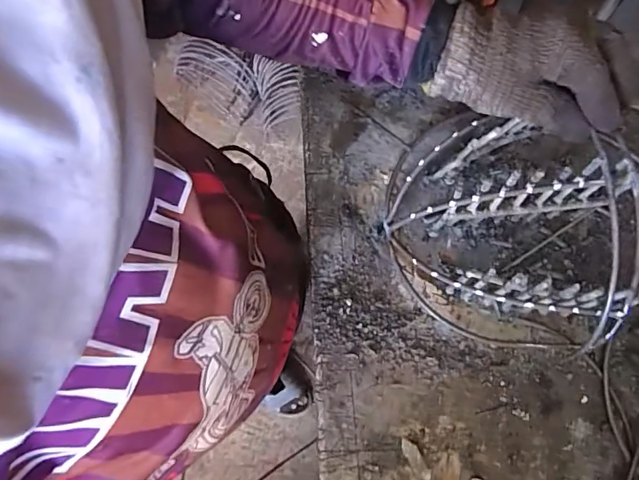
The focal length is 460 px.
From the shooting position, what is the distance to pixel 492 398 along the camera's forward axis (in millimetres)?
391

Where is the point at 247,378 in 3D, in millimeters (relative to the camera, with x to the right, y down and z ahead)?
(-47, 96, 329)

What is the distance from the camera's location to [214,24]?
0.329m

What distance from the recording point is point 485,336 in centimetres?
40.2

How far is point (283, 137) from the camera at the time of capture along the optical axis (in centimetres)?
141.0

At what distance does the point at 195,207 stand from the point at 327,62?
0.529 feet

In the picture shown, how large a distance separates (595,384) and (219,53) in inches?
50.42

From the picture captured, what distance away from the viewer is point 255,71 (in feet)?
4.447

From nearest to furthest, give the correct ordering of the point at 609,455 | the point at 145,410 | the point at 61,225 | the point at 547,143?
the point at 61,225 < the point at 145,410 < the point at 609,455 < the point at 547,143

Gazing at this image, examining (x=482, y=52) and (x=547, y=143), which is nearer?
(x=482, y=52)

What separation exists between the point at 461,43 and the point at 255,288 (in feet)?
0.747

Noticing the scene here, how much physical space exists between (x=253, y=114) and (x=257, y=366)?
1179 millimetres

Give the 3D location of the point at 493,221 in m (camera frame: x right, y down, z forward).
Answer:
(0.168, -0.018, 0.417)

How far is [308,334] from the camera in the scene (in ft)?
4.255

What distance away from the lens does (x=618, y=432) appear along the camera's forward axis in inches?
14.37

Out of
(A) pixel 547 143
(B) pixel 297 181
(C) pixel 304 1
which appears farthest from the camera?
(B) pixel 297 181

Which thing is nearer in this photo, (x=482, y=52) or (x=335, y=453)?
(x=482, y=52)

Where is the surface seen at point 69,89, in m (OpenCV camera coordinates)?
(-0.083, -0.051, 0.172)

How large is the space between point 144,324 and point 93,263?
0.271ft

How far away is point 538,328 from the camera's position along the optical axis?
398mm

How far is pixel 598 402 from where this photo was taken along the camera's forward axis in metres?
0.380

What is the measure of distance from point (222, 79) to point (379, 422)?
1.209 metres

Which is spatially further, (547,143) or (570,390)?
(547,143)
